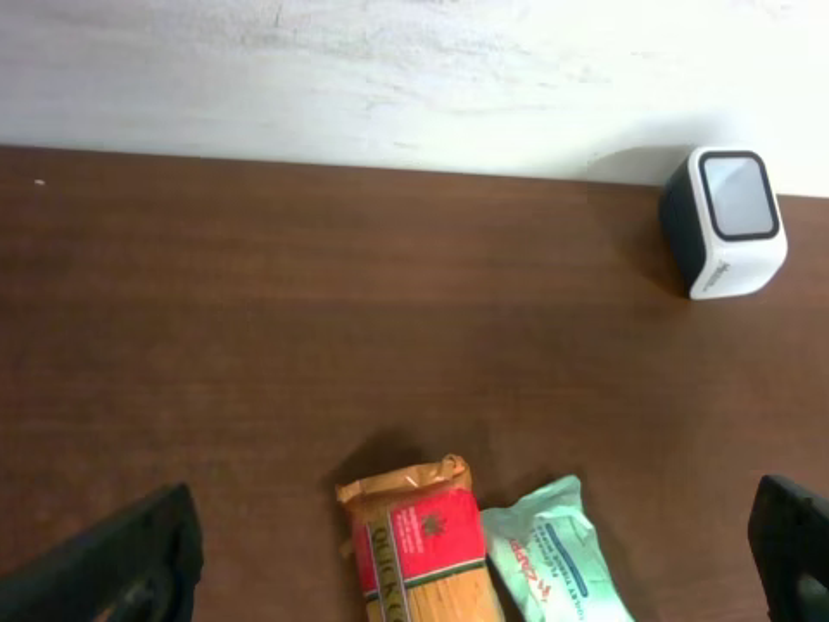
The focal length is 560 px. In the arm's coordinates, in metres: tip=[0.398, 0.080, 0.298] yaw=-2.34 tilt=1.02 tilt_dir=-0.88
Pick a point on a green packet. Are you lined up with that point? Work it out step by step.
Green packet: at (539, 533)
Where the gripper would land if it went straight down: (389, 618)
Error right in the image ≈ 0.092 m
Error up in the image ≈ 0.049 m
Image right, in the arm's axes = (cos(yaw), sin(yaw)) = (cos(-2.34), sin(-2.34)) = (-0.696, -0.718)
Image up, in the arm's axes = (-sin(yaw), cos(yaw)) = (0.718, -0.696)
Move = error right × image right + error up × image up = 0.092 × (-0.696, -0.718) + 0.049 × (0.718, -0.696) = (-0.029, -0.100) m
New position = tip + move = (0.398, 0.080) + (-0.029, -0.100) = (0.369, -0.020) m
Distance to move = √((-0.029)² + (-0.100)²) = 0.104 m
Lined up (within 0.02 m)? 0.104 ≥ 0.02, so no
